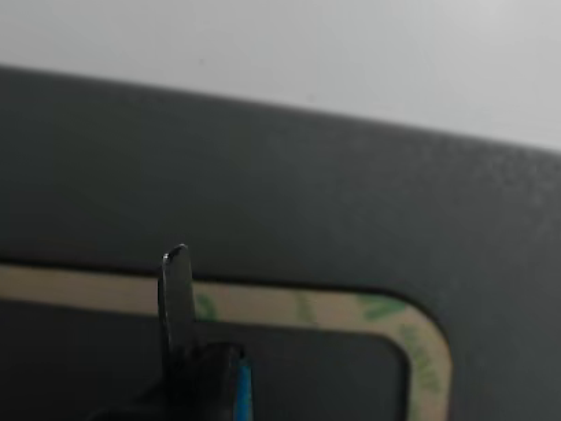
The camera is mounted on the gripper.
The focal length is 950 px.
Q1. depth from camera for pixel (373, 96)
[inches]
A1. 9.4 in

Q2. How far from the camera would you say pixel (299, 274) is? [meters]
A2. 0.249 m

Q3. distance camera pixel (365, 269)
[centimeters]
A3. 24.7 cm

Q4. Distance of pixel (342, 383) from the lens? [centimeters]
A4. 25.6 cm

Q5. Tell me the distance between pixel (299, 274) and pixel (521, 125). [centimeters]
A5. 7.0 cm

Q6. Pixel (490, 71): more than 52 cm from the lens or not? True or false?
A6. false

